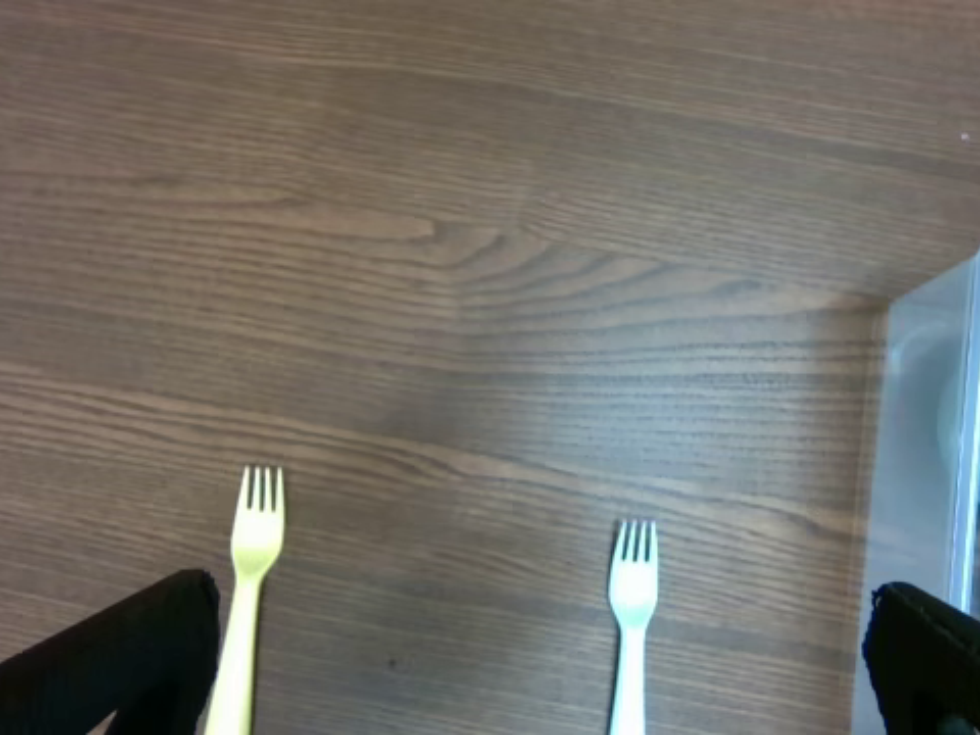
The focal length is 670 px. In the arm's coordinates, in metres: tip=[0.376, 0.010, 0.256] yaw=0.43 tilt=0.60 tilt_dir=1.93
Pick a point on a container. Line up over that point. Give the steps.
Container: pixel (942, 544)
Spot straight below the gripper: (521, 500)
Gap right in the picture ≈ 0.178 m
Gap up in the picture ≈ -0.012 m
Picture right, in the arm's axes = (cos(yaw), sin(yaw)) = (cos(0.43), sin(0.43)) = (0.909, 0.417)
Picture up, in the arm's axes = (-sin(yaw), cos(yaw)) = (-0.417, 0.909)
Move = gap right · picture right + gap up · picture up = 0.178 · (0.909, 0.417) + (-0.012) · (-0.417, 0.909) = (0.167, 0.063) m
Target = tip + move = (0.376, 0.010) + (0.167, 0.063) = (0.543, 0.073) m
Distance to move = √(0.167² + 0.063²) = 0.178 m
Lined up to begin with (within 0.02 m)? 0.178 ≥ 0.02, so no
